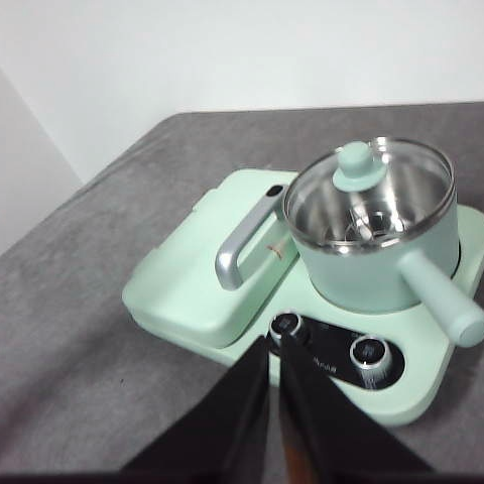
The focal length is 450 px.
How far should you strafe to line up with the steamer at <375, 243>? Tell me briefly.
Roughly 8.4 cm right.
How far does the hand need to go straight ahead to be even with the steamer at <375, 243>? Tell me briefly.
Roughly 24.0 cm.
